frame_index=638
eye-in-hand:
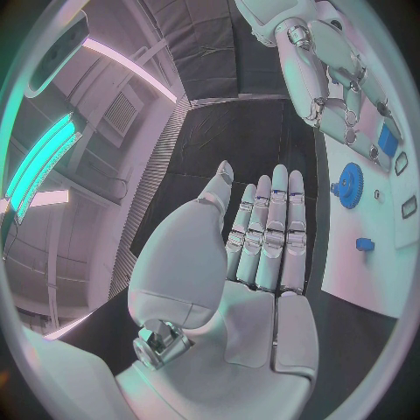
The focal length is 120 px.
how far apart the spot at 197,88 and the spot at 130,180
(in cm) ~138.3 centimeters
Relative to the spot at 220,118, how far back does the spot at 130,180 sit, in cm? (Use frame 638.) ~51.7 centimeters
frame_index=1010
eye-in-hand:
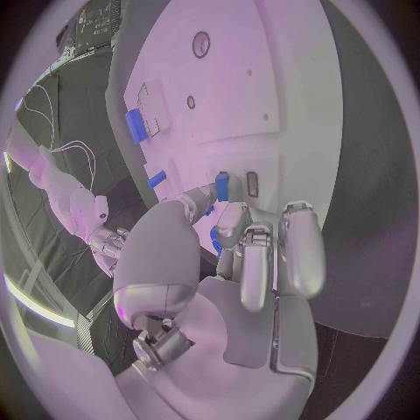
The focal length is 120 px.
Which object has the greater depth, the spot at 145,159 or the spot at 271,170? The spot at 145,159
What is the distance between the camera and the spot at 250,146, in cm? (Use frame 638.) ~81.8 centimeters
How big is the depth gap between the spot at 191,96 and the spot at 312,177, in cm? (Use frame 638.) ~56.6 centimeters
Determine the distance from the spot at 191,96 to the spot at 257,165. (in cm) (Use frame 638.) ~108.1 centimeters
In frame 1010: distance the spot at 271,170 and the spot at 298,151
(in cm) ~2.7 centimeters
